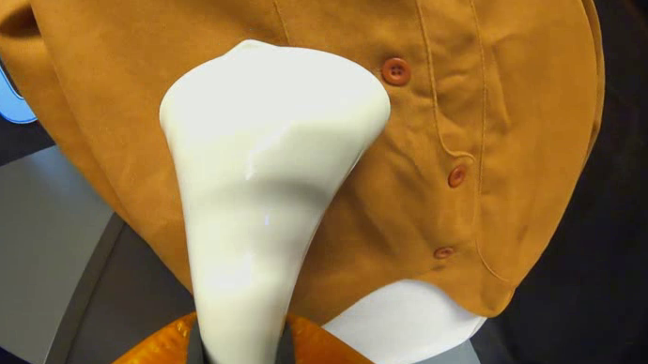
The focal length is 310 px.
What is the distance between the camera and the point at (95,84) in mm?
125
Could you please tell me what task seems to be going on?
Steaming or ironing a garment
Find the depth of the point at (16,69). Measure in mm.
103
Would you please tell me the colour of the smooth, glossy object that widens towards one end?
White or cream
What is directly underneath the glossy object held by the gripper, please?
A piece of clothing with buttons
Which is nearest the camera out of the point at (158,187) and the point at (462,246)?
point at (158,187)
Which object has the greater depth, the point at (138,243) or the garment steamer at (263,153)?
point at (138,243)
